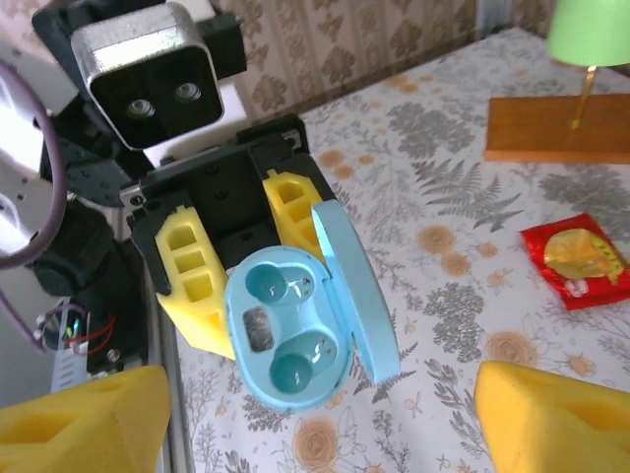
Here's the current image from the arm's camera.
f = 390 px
One statement says the red packet at (576,260) is right of the image centre; another says it is left. Which should be rejected, the second or the first? The second
If the camera swivels sideways, in which direction, left or right, does the red packet at (576,260) get centred before it is lost? Right
